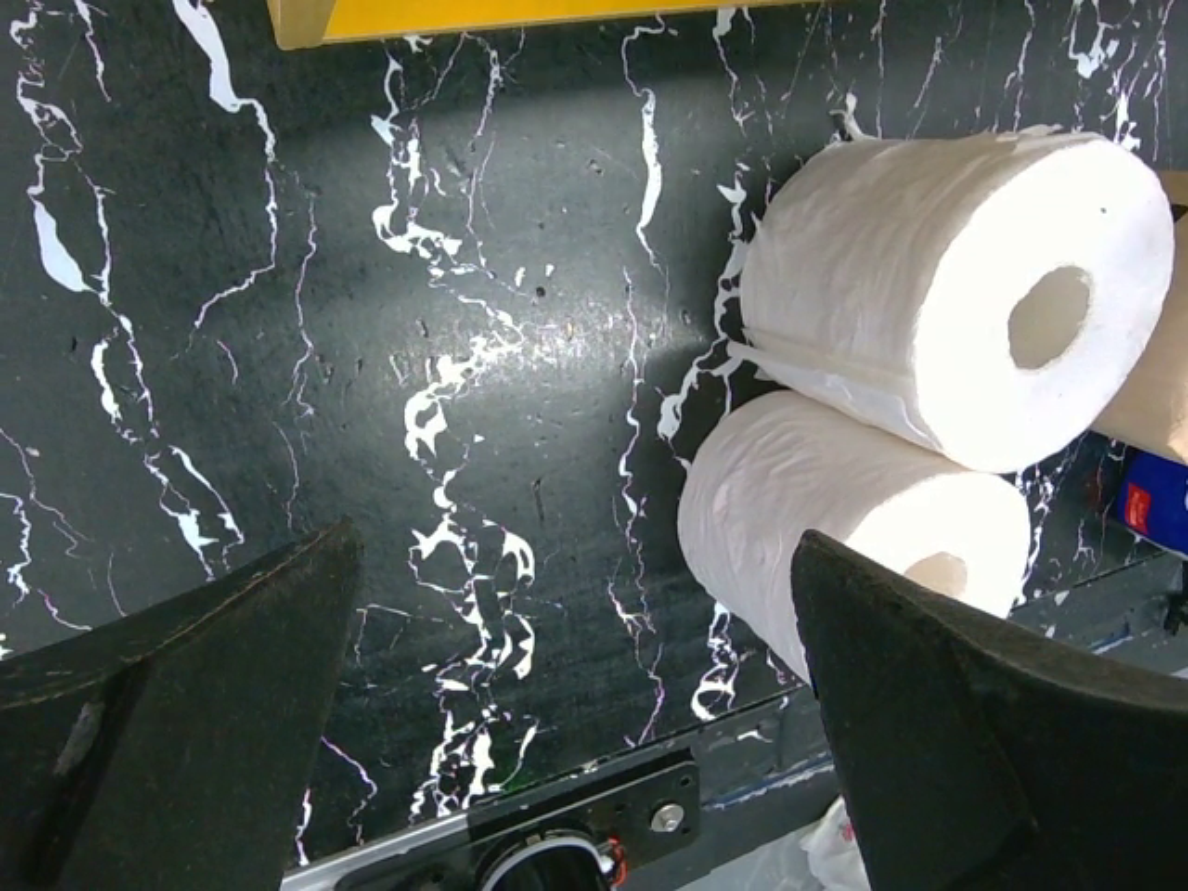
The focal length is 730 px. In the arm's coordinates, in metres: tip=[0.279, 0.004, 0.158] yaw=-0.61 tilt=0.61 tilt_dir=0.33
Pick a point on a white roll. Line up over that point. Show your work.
White roll: at (958, 292)
Going straight down, the gripper lands at: (432, 367)
Error right in the picture ~ 0.139 m
Error up in the picture ~ 0.036 m
Picture right, in the arm's axes = (cos(yaw), sin(yaw)) = (cos(-0.61), sin(-0.61)) = (0.820, -0.573)
Picture up, in the arm's axes = (-sin(yaw), cos(yaw)) = (0.573, 0.820)
Move = error right * picture right + error up * picture up = 0.139 * (0.820, -0.573) + 0.036 * (0.573, 0.820) = (0.135, -0.050) m
New position = tip + move = (0.279, 0.004) + (0.135, -0.050) = (0.414, -0.046) m
Length of the move = sqrt(0.135**2 + (-0.050)**2) = 0.144 m
Lined up to begin with (within 0.02 m)? 0.144 >= 0.02, so no
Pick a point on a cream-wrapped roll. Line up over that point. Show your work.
Cream-wrapped roll: at (786, 468)
Going straight down, the gripper lands at: (432, 367)
Error right in the picture ~ 0.124 m
Error up in the picture ~ -0.040 m
Picture right, in the arm's axes = (cos(yaw), sin(yaw)) = (cos(-0.61), sin(-0.61)) = (0.820, -0.573)
Picture up, in the arm's axes = (-sin(yaw), cos(yaw)) = (0.573, 0.820)
Move = error right * picture right + error up * picture up = 0.124 * (0.820, -0.573) + (-0.040) * (0.573, 0.820) = (0.079, -0.104) m
New position = tip + move = (0.279, 0.004) + (0.079, -0.104) = (0.358, -0.100) m
Length of the move = sqrt(0.079**2 + (-0.104)**2) = 0.131 m
Lined up to begin with (within 0.02 m)? 0.131 >= 0.02, so no
